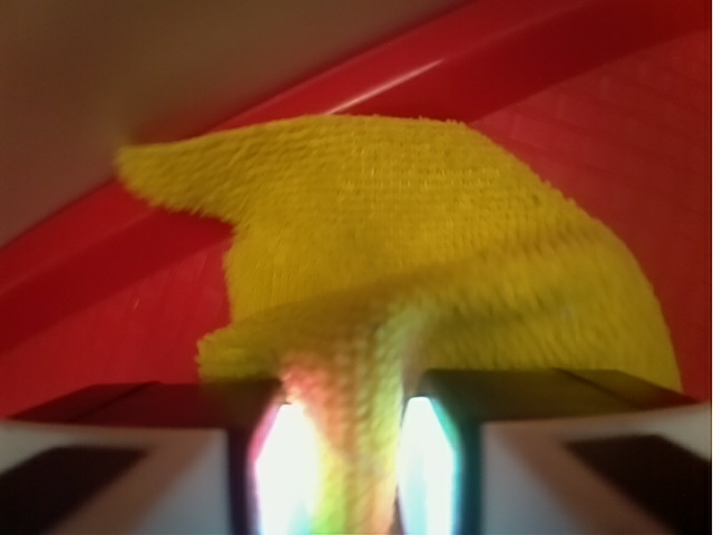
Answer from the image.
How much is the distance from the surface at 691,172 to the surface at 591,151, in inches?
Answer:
Approximately 1.2 in.
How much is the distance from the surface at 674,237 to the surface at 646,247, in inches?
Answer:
Approximately 0.4 in.
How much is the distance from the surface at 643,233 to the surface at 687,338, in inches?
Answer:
Approximately 1.2 in.
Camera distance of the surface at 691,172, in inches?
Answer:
Approximately 3.5 in.
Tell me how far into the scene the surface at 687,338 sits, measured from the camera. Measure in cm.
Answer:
Approximately 8.8 cm.
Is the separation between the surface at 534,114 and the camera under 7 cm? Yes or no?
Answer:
No.
